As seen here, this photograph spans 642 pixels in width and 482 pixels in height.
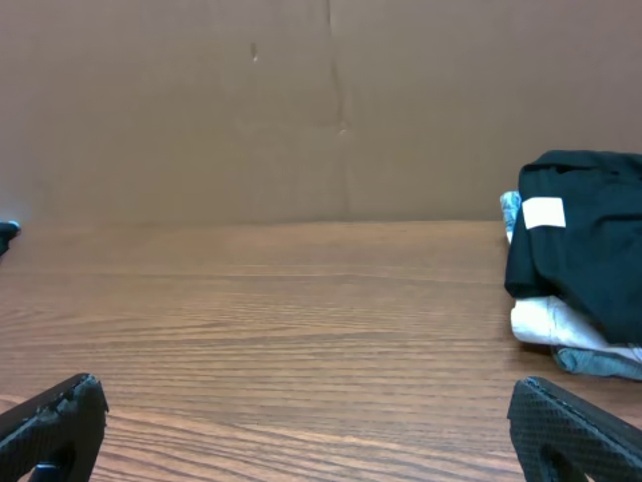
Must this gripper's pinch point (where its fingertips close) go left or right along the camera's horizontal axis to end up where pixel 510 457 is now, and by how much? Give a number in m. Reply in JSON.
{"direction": "right", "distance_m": 0.126}

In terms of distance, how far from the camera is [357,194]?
63.6 cm

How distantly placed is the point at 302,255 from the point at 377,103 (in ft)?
0.72

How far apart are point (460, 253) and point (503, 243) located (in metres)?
0.06

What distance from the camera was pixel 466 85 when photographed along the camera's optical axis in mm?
539

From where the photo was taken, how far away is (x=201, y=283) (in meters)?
0.52

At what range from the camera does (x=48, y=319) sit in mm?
480

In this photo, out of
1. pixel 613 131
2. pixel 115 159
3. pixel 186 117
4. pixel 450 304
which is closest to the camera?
pixel 450 304

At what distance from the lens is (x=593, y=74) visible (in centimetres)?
51.2

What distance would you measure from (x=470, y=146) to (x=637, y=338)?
13.39 inches

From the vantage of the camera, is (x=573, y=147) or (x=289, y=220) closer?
(x=573, y=147)

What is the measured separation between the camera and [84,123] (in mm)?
642

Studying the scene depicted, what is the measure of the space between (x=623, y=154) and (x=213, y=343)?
0.45 meters

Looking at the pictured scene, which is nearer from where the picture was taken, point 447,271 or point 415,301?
point 415,301

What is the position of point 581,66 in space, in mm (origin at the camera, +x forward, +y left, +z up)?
(510, -302, 203)

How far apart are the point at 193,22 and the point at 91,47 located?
0.16 m

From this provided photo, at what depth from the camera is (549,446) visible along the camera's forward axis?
8.3cm

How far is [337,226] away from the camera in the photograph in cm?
63.3

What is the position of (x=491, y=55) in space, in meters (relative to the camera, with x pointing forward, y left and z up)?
(0.518, -0.202, 0.220)

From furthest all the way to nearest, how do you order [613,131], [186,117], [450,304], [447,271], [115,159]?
[115,159]
[186,117]
[613,131]
[447,271]
[450,304]

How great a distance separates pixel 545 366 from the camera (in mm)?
352

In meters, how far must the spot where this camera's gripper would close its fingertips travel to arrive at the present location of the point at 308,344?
0.32

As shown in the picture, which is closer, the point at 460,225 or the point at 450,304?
the point at 450,304

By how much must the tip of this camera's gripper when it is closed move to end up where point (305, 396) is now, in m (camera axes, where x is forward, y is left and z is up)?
(0.250, 0.009, -0.090)

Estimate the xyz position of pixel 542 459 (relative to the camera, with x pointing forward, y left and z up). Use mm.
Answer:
(85, -43, -42)

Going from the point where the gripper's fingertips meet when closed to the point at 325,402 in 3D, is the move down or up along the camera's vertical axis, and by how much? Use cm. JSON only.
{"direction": "down", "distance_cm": 9.1}

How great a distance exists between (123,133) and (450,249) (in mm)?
498
